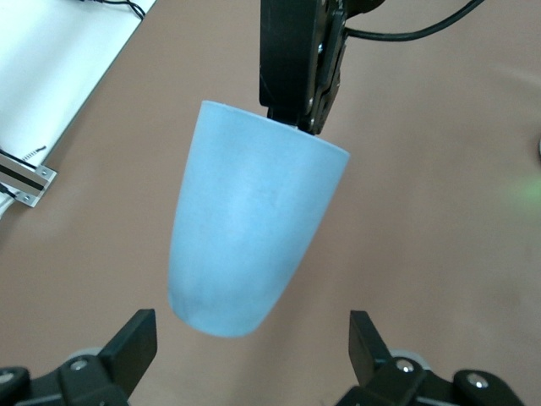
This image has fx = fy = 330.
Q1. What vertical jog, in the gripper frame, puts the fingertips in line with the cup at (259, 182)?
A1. 7 centimeters up

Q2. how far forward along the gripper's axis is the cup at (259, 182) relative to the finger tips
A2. About 5 centimeters

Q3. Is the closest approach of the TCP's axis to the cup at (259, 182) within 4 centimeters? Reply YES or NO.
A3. NO

